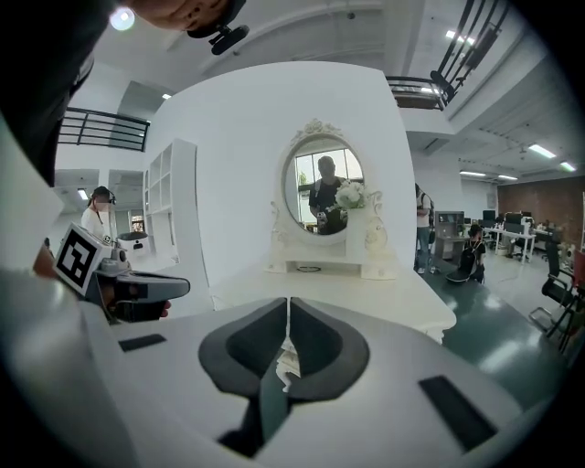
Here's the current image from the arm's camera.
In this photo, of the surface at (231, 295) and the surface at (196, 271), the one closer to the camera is the surface at (231, 295).
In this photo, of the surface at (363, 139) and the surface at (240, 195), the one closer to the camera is the surface at (363, 139).
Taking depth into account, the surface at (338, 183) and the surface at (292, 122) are 47.0 cm apart.
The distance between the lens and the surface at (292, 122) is 69.5 cm.
